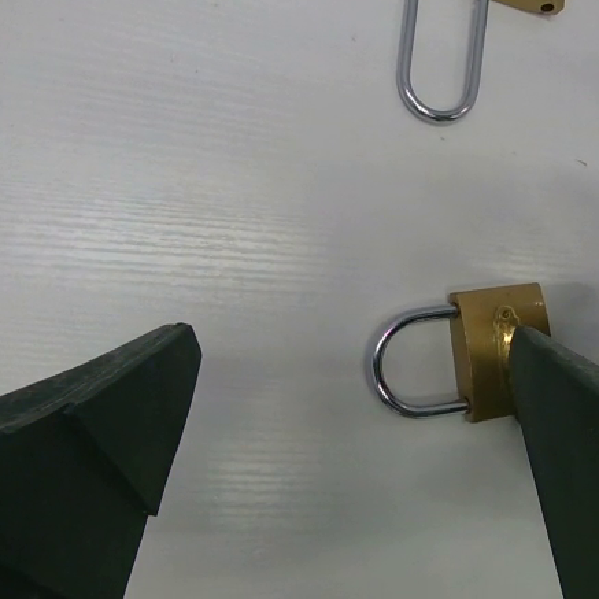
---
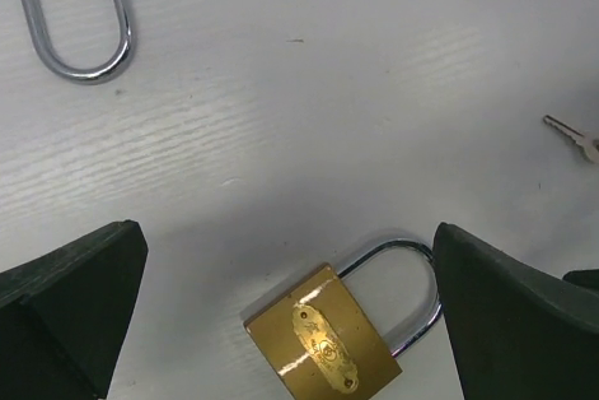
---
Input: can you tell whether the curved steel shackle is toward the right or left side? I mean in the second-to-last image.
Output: Right.
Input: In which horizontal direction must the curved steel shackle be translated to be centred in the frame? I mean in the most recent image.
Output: Right.
